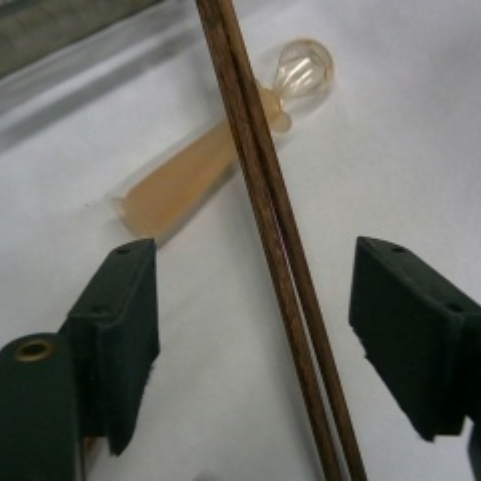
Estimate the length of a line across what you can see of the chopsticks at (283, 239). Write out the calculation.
Physical size ≈ 1.3 cm
Opposite edges: (263, 245), (298, 235)
Size in the image = √((298 − 263)² + (245 − 235)²) = 36 px
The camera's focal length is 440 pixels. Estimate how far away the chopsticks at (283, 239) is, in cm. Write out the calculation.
Distance = focal length × physical size / size in the image = 440 × 1.3 / 36 = 15.9 cm
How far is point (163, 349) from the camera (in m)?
0.149
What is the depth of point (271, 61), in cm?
20.0
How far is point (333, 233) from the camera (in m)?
0.181
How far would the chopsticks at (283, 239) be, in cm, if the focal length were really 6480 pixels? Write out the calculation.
Distance = focal length × physical size / size in the image = 6480 × 1.3 / 36 = 234.0 cm
